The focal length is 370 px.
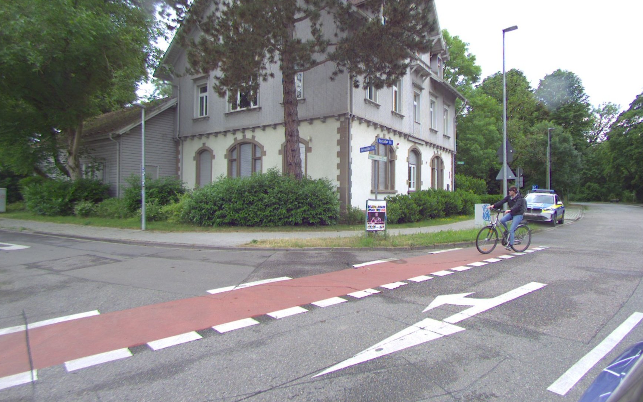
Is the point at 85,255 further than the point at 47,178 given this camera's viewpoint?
No

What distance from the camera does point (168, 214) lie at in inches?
600

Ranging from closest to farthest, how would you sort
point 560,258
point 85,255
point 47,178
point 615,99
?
1. point 560,258
2. point 85,255
3. point 47,178
4. point 615,99

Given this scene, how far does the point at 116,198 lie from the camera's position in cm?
2092

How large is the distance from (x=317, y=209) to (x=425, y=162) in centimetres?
1302

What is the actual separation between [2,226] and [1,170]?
13841 millimetres

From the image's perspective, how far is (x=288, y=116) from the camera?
14383mm

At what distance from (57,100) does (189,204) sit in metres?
11.4

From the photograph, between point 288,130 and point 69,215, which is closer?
point 288,130

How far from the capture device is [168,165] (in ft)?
77.0

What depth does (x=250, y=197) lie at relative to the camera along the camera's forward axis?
1342 centimetres

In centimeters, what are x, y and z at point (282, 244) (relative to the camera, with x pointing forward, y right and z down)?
(1014, -106, 115)

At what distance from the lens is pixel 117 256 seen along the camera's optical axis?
9.00 meters

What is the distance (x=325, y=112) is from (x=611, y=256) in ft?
38.1

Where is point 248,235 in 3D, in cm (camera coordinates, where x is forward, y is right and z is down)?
(1192, -236, 107)

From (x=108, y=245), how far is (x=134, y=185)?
7.97 m

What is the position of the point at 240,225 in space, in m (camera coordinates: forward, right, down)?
(13.68, -3.01, 0.87)

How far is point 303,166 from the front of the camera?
1785cm

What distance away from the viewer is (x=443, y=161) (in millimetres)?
27371

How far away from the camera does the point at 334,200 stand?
14341mm

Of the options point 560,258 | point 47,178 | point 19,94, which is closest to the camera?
point 560,258

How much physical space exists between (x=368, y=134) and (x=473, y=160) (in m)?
22.7

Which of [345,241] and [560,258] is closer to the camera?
[560,258]
